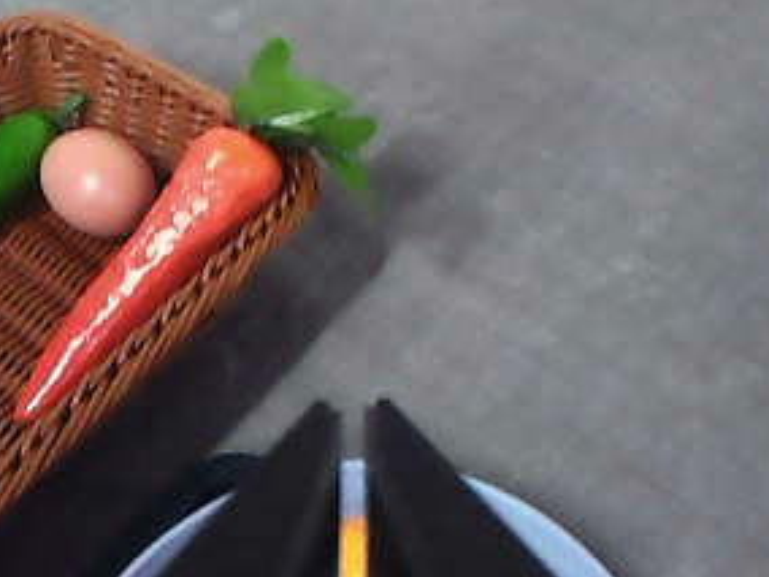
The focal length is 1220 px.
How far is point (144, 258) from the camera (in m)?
0.46
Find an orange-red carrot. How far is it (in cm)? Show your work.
Pixel: (226, 180)
Edges: (33, 369), (261, 141)
Apparent span = √((261 − 33)² + (369 − 141)²) = 322 px
True span ≈ 12.0 cm
Distance = focal length × true span / apparent span = 1220 × 12.0 / 322 = 45.5 cm
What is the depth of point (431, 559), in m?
0.09
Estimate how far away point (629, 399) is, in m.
0.48
